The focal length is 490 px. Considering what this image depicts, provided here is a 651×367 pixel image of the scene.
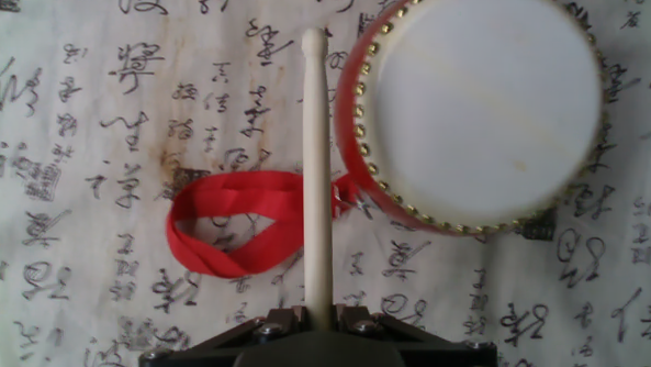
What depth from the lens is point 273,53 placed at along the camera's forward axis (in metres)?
0.413

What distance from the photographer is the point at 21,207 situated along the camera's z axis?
0.412 meters

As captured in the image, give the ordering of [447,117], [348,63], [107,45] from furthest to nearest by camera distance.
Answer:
[107,45]
[348,63]
[447,117]

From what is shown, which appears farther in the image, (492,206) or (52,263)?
(52,263)

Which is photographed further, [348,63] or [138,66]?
[138,66]

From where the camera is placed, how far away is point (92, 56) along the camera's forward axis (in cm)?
40.8

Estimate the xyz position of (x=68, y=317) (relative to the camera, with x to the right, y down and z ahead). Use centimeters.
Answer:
(-21.6, 11.2, 42.1)

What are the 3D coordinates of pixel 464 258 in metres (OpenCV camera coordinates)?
(0.120, 0.065, 0.427)

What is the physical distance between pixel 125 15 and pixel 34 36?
0.076m

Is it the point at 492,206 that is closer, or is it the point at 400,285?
the point at 492,206

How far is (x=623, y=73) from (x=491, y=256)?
191mm

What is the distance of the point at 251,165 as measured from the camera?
41.9cm

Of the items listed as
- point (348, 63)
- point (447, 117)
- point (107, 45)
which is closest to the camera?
point (447, 117)

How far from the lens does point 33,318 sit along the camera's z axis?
419 millimetres

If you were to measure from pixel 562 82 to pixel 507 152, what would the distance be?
0.178 feet

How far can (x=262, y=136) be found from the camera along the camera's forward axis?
41.7cm

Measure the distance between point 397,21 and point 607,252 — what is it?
11.29 inches

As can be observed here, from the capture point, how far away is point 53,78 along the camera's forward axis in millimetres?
408

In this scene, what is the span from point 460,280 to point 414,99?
0.194 metres

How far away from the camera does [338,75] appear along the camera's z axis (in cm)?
41.7

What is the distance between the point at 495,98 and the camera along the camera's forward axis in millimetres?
305

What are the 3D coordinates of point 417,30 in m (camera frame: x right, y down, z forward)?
(0.056, -0.093, 0.302)

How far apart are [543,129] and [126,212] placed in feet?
1.070
